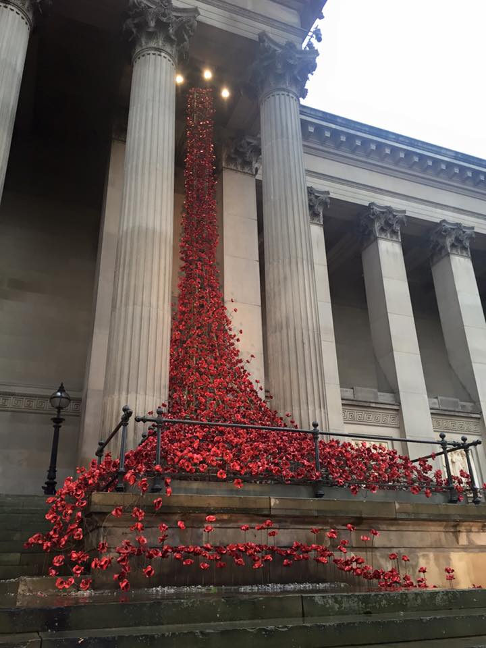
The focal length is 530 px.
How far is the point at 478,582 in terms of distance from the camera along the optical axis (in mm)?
8594

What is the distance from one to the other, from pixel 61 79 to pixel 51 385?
10.00 meters

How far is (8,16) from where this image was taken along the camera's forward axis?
12633mm

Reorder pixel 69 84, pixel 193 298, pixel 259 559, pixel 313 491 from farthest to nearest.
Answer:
pixel 69 84 → pixel 193 298 → pixel 313 491 → pixel 259 559

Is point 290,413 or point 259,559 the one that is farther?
point 290,413

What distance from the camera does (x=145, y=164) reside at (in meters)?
12.8

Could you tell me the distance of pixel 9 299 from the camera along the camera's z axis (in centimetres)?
1755

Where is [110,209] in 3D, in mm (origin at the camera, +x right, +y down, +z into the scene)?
(-4155, -3584, 16484)

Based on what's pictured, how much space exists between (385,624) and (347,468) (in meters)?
5.22

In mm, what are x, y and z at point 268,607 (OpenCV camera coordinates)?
(256, 2787, 5180)

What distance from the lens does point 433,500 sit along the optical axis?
33.4 ft

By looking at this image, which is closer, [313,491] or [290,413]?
[313,491]

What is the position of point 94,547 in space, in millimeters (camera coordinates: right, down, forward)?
(-2002, 3001, 7078)

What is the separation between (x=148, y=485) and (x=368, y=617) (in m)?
3.78

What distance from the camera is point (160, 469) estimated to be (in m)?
7.35

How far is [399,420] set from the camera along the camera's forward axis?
63.9 ft

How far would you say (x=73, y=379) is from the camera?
17172 millimetres

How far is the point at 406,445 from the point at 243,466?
11124mm

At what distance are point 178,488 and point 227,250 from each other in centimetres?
1037

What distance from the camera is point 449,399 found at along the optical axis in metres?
21.3

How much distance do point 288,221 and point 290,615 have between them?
11.0m

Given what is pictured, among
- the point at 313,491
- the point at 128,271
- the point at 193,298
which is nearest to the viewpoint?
the point at 313,491
